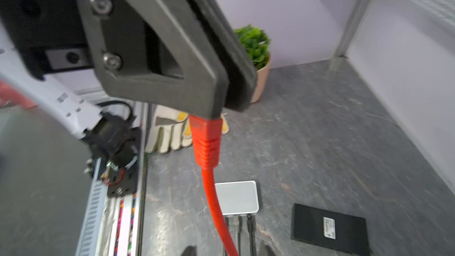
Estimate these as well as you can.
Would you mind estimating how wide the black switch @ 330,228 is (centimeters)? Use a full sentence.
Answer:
The real width of the black switch @ 330,228 is roughly 6.9 centimeters.
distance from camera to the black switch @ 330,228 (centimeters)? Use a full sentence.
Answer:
The black switch @ 330,228 lies at roughly 38.0 centimeters from the camera.
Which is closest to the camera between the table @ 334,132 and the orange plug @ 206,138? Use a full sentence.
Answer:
Between the orange plug @ 206,138 and the table @ 334,132, the nearer to the camera turns out to be the orange plug.
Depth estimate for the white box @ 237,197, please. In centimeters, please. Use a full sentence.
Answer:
The range from the camera to the white box @ 237,197 is 42.6 centimeters.
